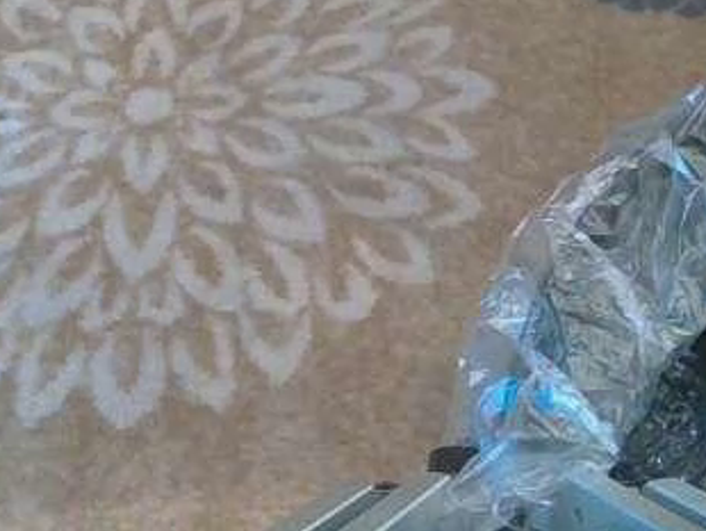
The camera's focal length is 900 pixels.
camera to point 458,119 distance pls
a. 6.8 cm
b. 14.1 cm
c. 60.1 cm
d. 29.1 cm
c. 60.1 cm
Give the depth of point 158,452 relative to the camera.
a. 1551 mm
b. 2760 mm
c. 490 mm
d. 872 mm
c. 490 mm
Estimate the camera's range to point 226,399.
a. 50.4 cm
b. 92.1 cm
a. 50.4 cm
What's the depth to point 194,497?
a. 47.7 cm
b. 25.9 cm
a. 47.7 cm
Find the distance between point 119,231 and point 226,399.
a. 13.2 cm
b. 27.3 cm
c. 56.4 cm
a. 13.2 cm
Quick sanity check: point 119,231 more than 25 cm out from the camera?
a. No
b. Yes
b. Yes
